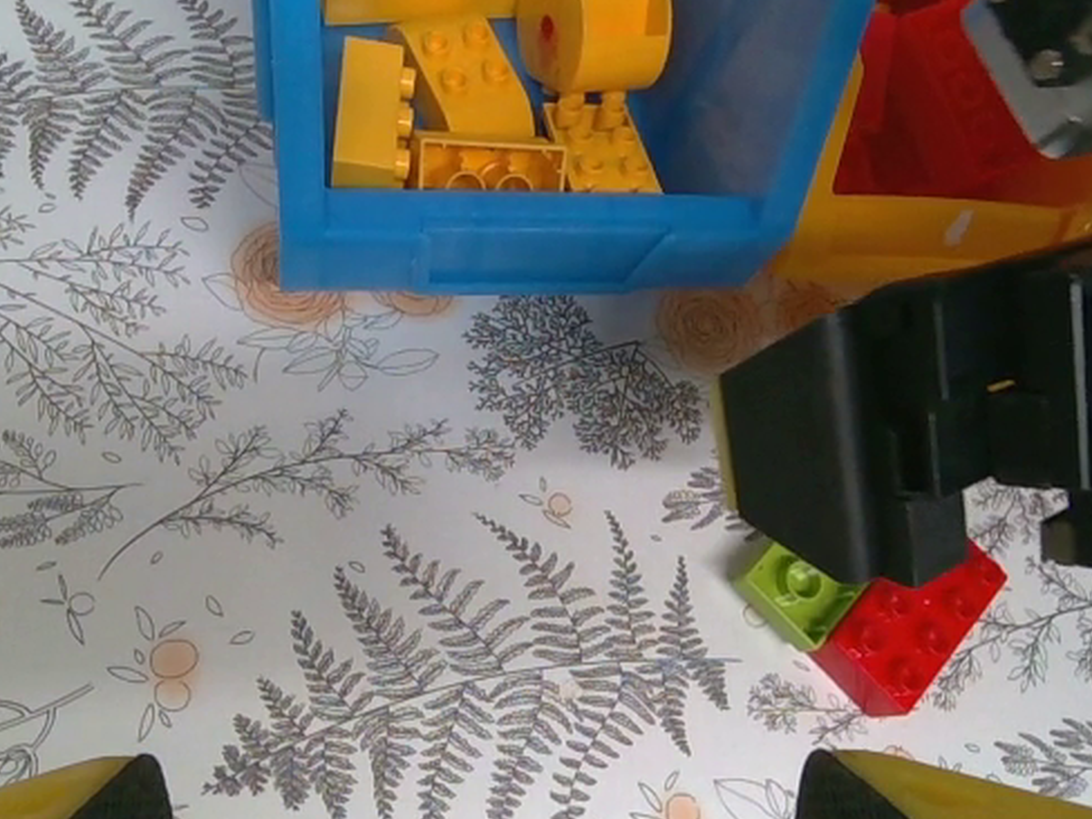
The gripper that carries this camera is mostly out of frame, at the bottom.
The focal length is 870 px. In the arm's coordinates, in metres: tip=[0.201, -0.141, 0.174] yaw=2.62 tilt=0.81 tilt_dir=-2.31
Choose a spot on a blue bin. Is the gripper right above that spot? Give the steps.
Blue bin: at (768, 10)
Spot straight below the gripper: (353, 786)
Offset right in the image ≈ 0.104 m
Offset up in the image ≈ 0.207 m
Image right, in the arm's axes = (cos(yaw), sin(yaw)) = (cos(2.62), sin(2.62)) = (-0.867, 0.498)
Image up, in the arm's axes = (-sin(yaw), cos(yaw)) = (-0.498, -0.867)
Move = offset right × image right + offset up × image up = 0.104 × (-0.867, 0.498) + 0.207 × (-0.498, -0.867) = (-0.193, -0.128) m
New position = tip + move = (0.201, -0.141) + (-0.193, -0.128) = (0.008, -0.269) m
Length of the move = √((-0.193)² + (-0.128)²) = 0.232 m
Lined up (within 0.02 m)? 0.232 ≥ 0.02, so no
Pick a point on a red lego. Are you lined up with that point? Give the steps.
Red lego: at (898, 636)
Spot straight below the gripper: (353, 786)
Offset right in the image ≈ 0.164 m
Offset up in the image ≈ 0.041 m
Image right, in the arm's axes = (cos(yaw), sin(yaw)) = (cos(2.62), sin(2.62)) = (-0.867, 0.498)
Image up, in the arm's axes = (-sin(yaw), cos(yaw)) = (-0.498, -0.867)
Move = offset right × image right + offset up × image up = 0.164 × (-0.867, 0.498) + 0.041 × (-0.498, -0.867) = (-0.163, 0.046) m
New position = tip + move = (0.201, -0.141) + (-0.163, 0.046) = (0.038, -0.095) m
Length of the move = √((-0.163)² + 0.046²) = 0.169 m
Lined up (within 0.02 m)? 0.169 ≥ 0.02, so no
